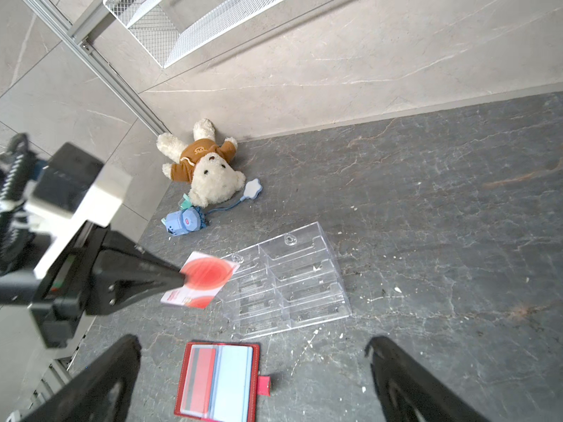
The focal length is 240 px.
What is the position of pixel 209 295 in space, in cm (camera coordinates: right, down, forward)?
(-8.1, 8.8, 25.4)

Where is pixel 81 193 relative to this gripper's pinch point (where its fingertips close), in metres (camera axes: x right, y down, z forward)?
(-0.115, -0.061, 0.043)

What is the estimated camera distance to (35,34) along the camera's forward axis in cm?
53.9

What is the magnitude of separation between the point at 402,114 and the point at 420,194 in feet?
0.63

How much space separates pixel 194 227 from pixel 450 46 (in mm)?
600

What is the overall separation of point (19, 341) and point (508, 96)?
3.823 feet

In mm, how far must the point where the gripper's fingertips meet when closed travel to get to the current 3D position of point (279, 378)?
323

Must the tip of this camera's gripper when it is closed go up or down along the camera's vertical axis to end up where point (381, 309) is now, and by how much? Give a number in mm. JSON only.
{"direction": "down", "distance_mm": 81}

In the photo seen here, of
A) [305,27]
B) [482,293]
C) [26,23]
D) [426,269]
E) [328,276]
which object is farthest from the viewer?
[26,23]

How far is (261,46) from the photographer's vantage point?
0.51 m

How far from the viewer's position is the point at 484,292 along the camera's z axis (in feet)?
1.05

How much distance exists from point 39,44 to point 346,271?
89.4cm

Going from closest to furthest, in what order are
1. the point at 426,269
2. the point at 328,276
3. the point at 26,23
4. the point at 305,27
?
the point at 426,269 < the point at 328,276 < the point at 305,27 < the point at 26,23

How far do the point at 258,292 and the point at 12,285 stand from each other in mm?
340

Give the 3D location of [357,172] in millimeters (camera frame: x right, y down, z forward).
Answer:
(147, -72, 489)

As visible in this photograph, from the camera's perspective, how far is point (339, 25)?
1.447ft

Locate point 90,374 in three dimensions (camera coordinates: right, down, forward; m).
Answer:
(-0.053, 0.043, 0.060)

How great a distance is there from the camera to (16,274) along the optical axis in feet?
0.53

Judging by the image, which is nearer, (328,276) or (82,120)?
(328,276)

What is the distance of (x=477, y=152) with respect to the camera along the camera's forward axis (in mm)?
415

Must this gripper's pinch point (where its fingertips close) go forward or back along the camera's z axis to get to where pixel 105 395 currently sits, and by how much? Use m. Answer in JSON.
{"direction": "back", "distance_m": 0.032}

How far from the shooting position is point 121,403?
0.07 m

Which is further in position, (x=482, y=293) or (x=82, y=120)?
(x=82, y=120)

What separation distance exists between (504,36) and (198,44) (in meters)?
0.49

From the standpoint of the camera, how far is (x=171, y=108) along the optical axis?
74.2 centimetres

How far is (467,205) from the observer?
0.38 metres

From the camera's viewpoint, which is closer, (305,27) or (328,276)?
(328,276)
